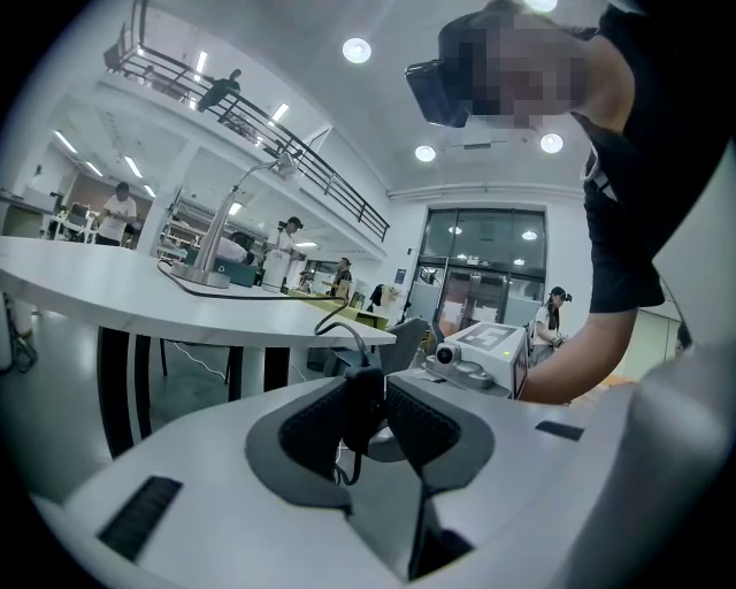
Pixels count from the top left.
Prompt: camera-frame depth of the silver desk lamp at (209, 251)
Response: The silver desk lamp at (209, 251) sits about 0.32 m away.

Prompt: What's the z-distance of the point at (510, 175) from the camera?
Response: The depth is 3.34 m.

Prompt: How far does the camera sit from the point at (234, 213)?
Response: Approximately 3.65 m.

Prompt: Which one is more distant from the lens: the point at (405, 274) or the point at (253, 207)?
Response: The more distant is the point at (405, 274).

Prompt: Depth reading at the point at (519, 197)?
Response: Depth: 3.39 m.

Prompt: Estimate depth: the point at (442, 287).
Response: It's 4.48 m away.

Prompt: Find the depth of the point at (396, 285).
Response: Roughly 5.03 m from the viewpoint.

